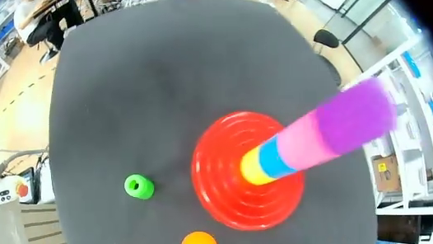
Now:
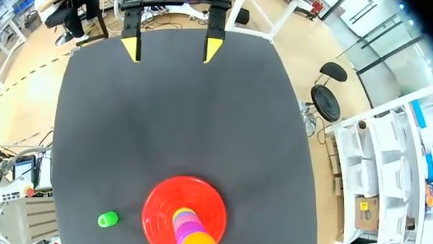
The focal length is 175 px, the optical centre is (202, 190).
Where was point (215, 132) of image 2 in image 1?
[256, 72]
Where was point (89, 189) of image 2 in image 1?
[103, 156]
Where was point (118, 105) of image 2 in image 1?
[133, 59]
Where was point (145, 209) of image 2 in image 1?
[197, 161]
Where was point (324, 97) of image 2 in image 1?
[325, 64]
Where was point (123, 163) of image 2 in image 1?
[151, 112]
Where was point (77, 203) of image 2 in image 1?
[86, 181]
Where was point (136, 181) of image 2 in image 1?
[174, 131]
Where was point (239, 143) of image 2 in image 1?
[284, 83]
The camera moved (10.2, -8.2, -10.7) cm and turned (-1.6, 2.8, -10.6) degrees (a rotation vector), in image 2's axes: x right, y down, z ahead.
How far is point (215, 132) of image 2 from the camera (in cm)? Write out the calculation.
In image 1: (256, 72)
Lens distortion: too large to triangulate
Estimated depth ≈ 37.1 cm
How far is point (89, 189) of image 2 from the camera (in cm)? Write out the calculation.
In image 1: (103, 156)
Lens distortion: too large to triangulate
Estimated depth ≈ 32.7 cm
